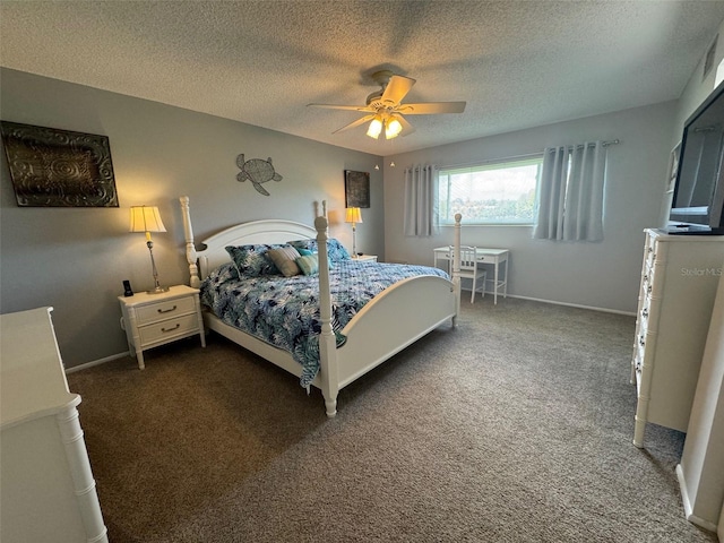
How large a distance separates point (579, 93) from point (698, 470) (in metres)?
3.01

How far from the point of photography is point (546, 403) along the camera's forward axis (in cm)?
196

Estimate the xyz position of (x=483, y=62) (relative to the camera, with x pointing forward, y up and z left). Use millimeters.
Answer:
(2174, 1527, -890)

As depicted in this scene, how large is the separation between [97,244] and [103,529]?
97.4 inches

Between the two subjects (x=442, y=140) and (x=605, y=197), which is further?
(x=442, y=140)

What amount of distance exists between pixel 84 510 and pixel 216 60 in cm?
251

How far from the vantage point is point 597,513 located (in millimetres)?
1252

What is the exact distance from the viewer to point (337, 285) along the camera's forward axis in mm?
2506

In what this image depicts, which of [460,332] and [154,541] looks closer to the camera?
[154,541]

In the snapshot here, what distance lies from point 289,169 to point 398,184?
215 centimetres

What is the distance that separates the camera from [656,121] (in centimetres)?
311

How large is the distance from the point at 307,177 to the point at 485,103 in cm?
236

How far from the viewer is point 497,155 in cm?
420

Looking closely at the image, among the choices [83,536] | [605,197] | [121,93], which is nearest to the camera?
[83,536]

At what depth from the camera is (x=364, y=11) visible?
1615 millimetres

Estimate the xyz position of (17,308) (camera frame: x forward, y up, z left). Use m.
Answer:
(2.26, -0.28, 2.62)

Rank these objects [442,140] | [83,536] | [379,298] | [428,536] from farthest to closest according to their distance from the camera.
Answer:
1. [442,140]
2. [379,298]
3. [428,536]
4. [83,536]

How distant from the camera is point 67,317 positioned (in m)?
2.48

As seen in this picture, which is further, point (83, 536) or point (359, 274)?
point (359, 274)

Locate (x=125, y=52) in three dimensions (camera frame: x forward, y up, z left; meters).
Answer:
(1.97, 1.45, 1.57)

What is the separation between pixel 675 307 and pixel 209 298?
3.37 metres

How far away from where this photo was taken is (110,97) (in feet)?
8.32

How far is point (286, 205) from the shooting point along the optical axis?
3967mm
